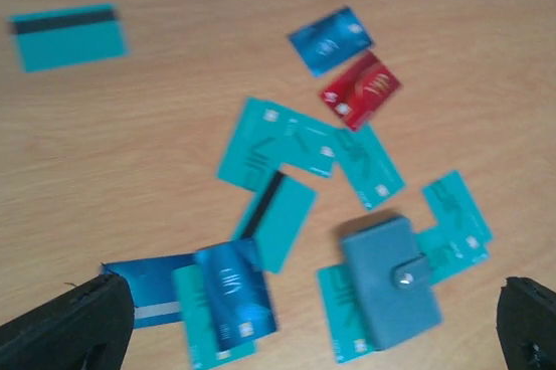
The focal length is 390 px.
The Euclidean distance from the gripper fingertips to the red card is 338 millimeters.
